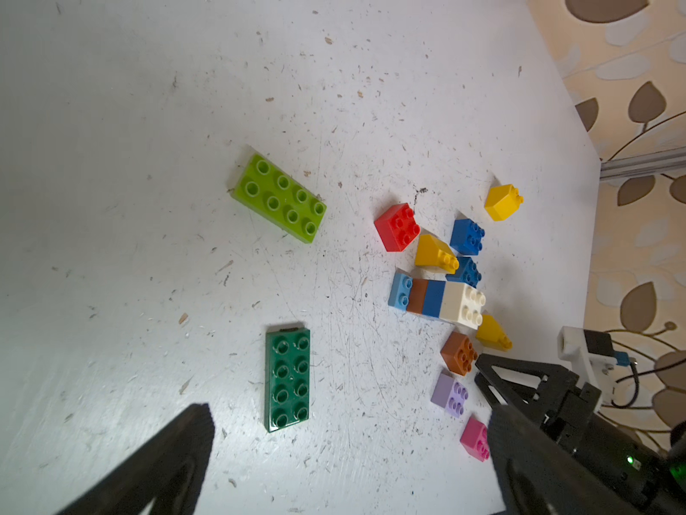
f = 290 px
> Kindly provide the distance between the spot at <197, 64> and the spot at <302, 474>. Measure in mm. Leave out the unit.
281
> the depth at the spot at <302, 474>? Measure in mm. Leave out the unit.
225
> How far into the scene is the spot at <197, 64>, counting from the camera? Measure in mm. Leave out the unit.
181
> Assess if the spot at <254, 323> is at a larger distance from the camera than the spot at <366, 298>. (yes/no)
No.
